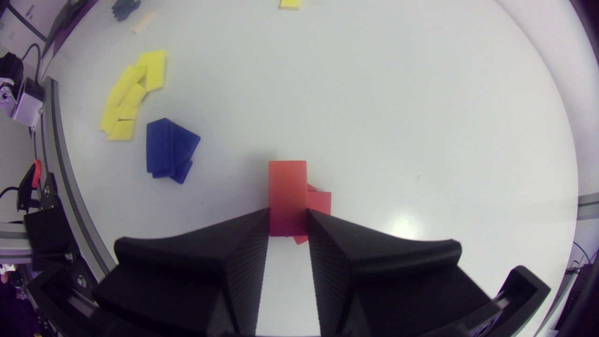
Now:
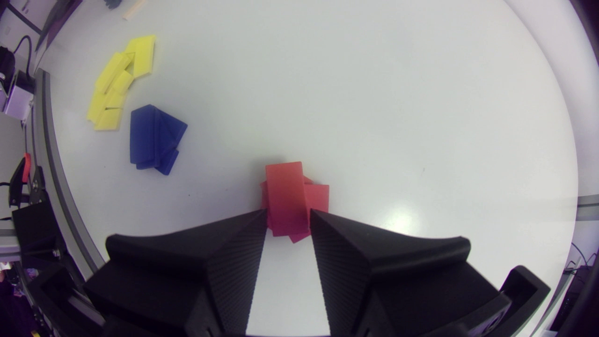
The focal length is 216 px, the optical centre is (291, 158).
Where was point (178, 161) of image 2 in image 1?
[192, 170]
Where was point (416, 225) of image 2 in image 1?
[413, 229]
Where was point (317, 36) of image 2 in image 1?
[320, 53]
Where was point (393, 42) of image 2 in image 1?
[390, 56]
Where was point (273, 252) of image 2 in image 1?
[280, 253]
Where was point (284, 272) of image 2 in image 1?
[290, 272]
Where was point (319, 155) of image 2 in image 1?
[322, 165]
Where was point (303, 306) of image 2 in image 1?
[307, 305]
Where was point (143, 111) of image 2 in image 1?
[158, 124]
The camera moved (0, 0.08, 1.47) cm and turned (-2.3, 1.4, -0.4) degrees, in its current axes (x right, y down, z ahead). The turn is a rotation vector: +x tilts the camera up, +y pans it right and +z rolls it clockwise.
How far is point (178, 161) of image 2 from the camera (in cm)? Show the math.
In image 1: (192, 170)
Lens distortion: too large to triangulate
Depth by eye ≈ 14.8 cm
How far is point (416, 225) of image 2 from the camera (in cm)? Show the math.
In image 1: (413, 229)
Lens distortion: too large to triangulate
Depth by eye ≈ 13.8 cm
